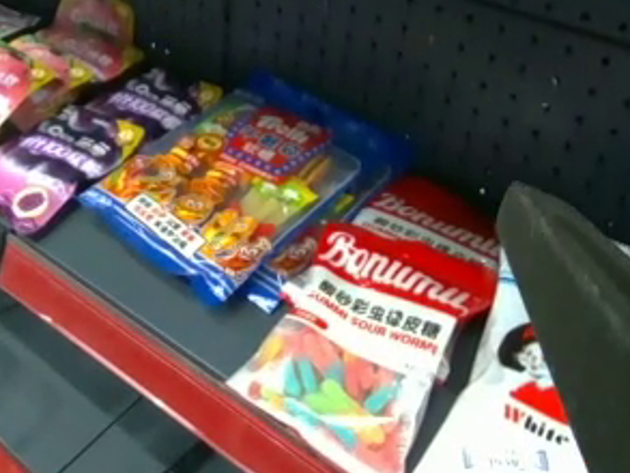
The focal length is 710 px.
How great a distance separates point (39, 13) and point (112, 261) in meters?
0.47

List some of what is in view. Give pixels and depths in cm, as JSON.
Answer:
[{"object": "candy bags", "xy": [16, 95], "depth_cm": 64.0}]

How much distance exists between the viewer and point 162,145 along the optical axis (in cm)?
60.7

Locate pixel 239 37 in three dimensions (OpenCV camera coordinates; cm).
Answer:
(-7.5, -19.7, 70.3)

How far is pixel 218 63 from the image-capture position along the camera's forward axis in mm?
733

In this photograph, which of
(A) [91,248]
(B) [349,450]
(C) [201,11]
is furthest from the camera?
(C) [201,11]

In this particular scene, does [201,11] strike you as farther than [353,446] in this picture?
Yes

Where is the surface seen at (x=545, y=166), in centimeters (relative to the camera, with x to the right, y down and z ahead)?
(17.8, -5.6, 61.3)

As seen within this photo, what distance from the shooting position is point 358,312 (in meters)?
0.50

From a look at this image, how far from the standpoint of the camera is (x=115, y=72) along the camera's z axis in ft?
2.41

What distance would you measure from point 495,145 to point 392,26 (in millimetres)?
129

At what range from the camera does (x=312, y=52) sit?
667mm

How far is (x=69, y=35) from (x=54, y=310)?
14.83 inches

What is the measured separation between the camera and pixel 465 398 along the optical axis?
0.47 m

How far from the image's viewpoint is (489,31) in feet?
1.87

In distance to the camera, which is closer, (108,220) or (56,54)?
(108,220)

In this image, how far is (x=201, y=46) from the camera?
73.5cm

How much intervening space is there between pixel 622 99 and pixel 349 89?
21.8cm
